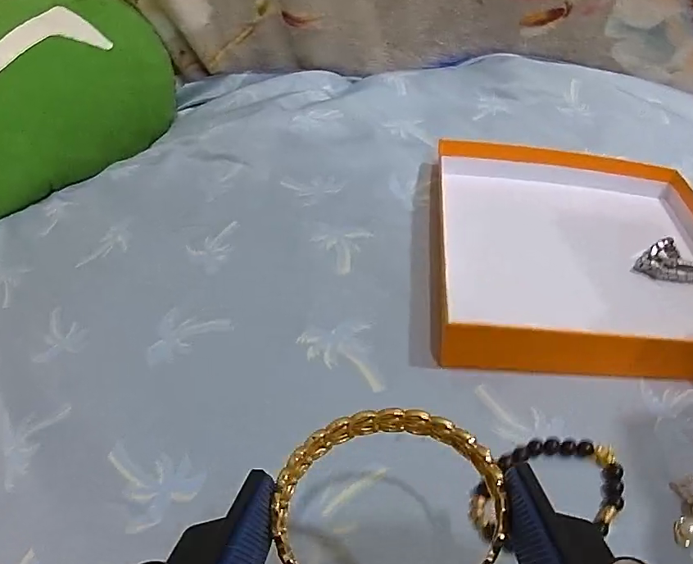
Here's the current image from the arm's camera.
is the spot at (648, 416) behind the spot at (125, 233) depth-wise
Answer in JSON. -> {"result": false}
Compute the depth of the spot at (205, 545) in camera coordinates. (Unit: inches) Answer in JSON. -> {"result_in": 3.1}
Is the spot at (138, 448) more in the foreground than the spot at (588, 156)? Answer in JSON. -> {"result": true}
Of the two, the spot at (15, 129) and the spot at (112, 453), which is closest to the camera? Answer in JSON. -> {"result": "spot at (112, 453)"}
